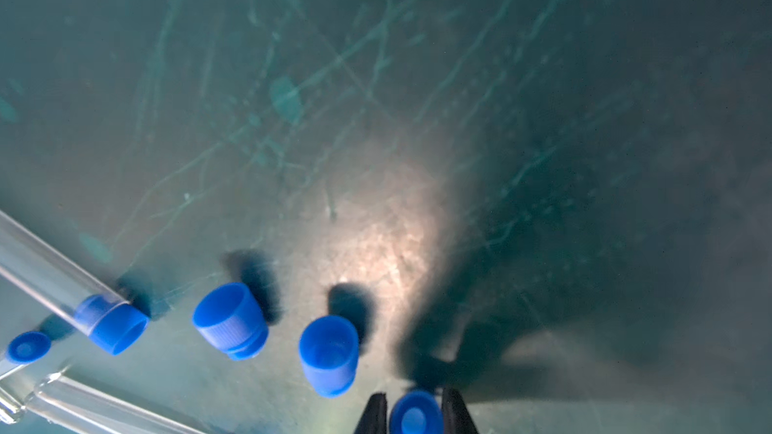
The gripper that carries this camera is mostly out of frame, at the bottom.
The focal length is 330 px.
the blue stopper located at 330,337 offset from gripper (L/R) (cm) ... 2 left
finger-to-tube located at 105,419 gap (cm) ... 21
